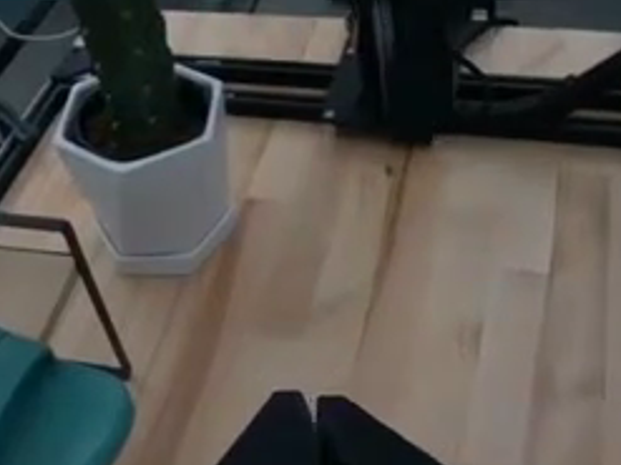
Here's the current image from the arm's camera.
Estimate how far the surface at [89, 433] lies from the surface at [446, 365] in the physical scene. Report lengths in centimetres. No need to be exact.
A string stretched from the surface at [446, 365] to the surface at [89, 433] would measure 32 centimetres.
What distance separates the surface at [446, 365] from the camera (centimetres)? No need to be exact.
The surface at [446, 365] lies at roughly 64 centimetres from the camera.
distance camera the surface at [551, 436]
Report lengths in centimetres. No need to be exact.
The camera is separated from the surface at [551, 436] by 60 centimetres.
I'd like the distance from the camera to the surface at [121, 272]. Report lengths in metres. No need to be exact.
Seen from the camera, the surface at [121, 272] lies at a depth of 0.74 metres.
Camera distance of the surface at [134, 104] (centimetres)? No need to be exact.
Measured from the camera, the surface at [134, 104] is 63 centimetres away.
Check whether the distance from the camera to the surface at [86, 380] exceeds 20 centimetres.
Yes.
